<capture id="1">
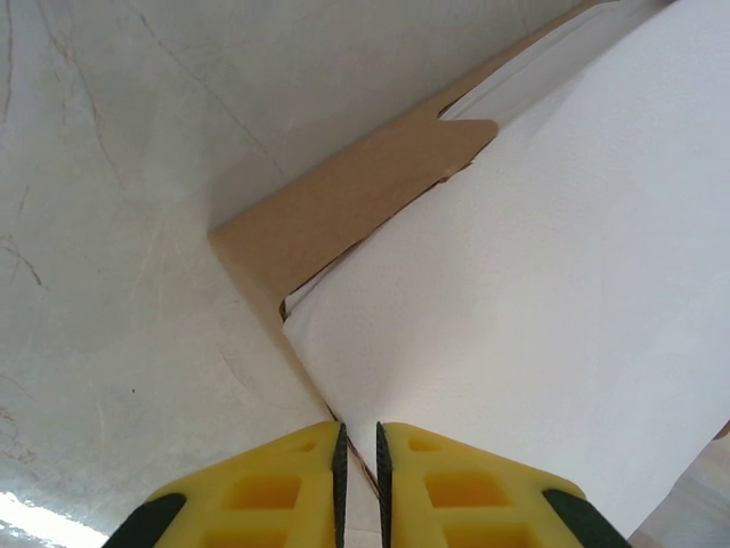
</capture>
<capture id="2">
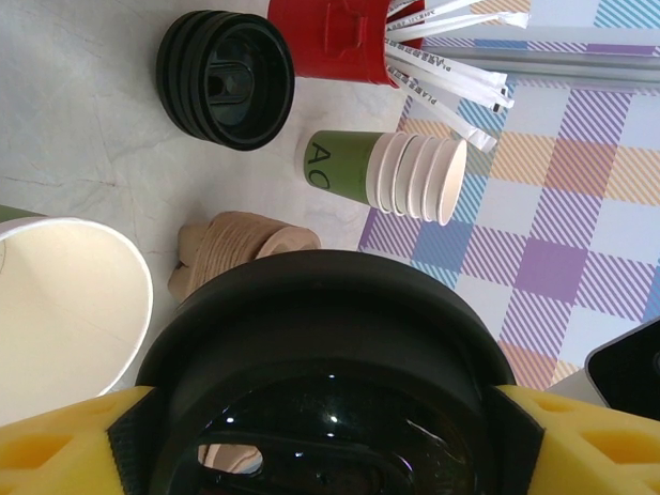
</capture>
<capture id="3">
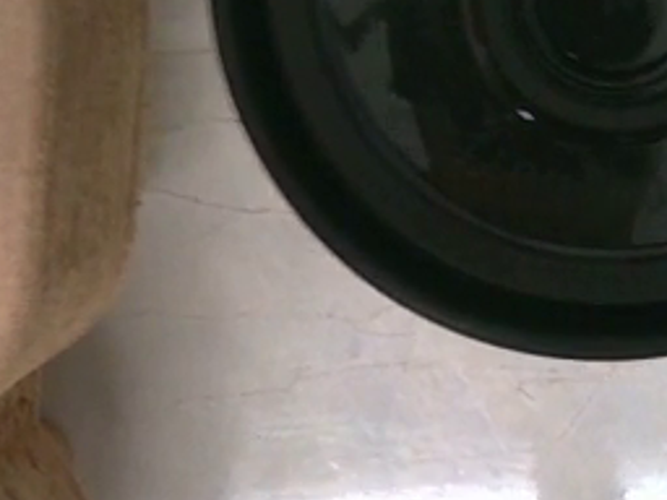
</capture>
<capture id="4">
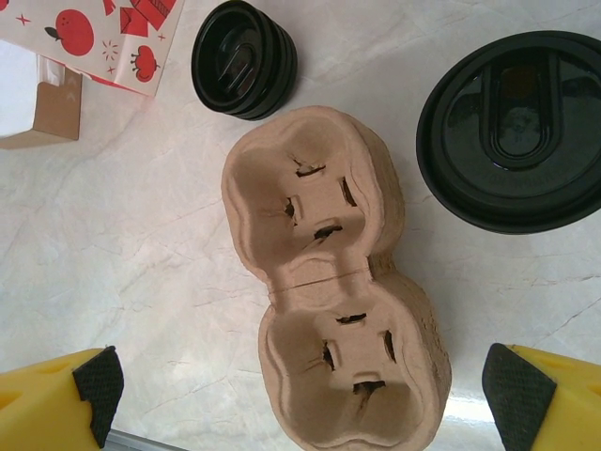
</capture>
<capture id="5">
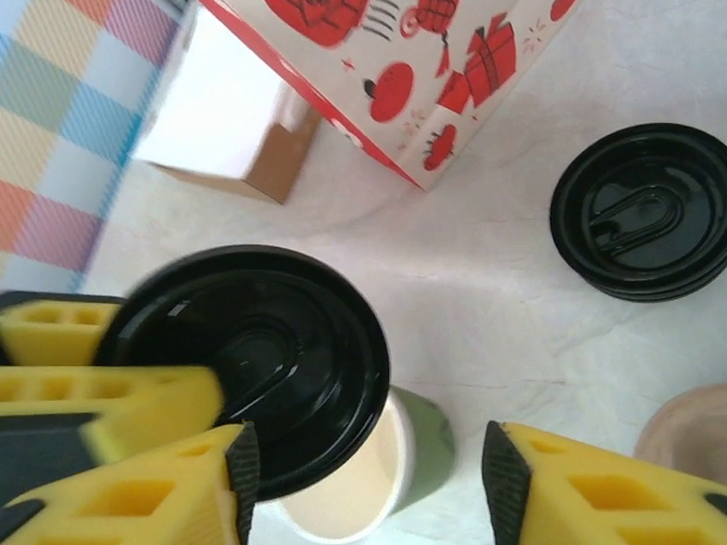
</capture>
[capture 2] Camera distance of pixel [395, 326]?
85 millimetres
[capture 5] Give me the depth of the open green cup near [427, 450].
248 millimetres
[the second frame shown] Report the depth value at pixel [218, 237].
305 millimetres
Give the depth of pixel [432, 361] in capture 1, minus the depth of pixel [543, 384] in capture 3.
-133 millimetres
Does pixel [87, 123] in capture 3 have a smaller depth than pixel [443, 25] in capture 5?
yes
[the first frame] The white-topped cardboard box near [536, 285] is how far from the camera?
112 millimetres
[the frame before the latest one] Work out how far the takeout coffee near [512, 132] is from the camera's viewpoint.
156 millimetres
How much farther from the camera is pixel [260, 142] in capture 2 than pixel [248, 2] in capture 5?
109 millimetres
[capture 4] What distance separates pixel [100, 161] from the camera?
486 millimetres
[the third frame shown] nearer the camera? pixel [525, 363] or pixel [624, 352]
pixel [624, 352]
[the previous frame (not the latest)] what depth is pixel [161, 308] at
423 millimetres
